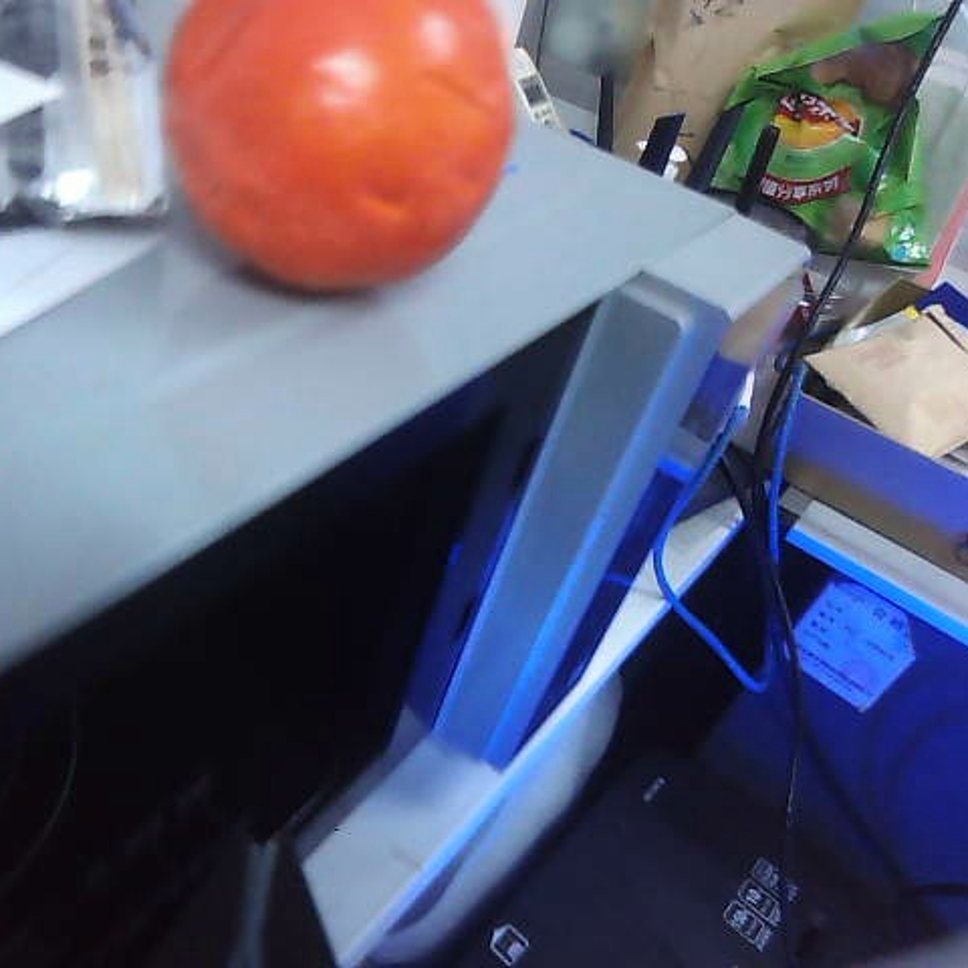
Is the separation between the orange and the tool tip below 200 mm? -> Yes
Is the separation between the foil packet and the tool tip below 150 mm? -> No
